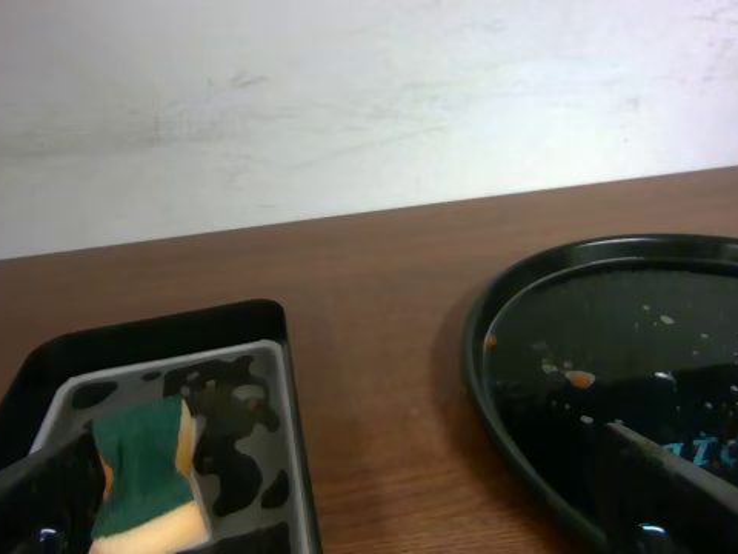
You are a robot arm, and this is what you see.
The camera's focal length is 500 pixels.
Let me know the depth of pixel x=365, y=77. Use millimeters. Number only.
554

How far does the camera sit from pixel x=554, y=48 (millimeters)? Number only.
569

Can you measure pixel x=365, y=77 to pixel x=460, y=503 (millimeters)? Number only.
448

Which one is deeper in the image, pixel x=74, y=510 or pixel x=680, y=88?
pixel x=680, y=88

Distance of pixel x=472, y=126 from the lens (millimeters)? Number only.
599

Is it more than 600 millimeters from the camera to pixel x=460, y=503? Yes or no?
no

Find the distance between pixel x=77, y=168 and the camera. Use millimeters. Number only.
555

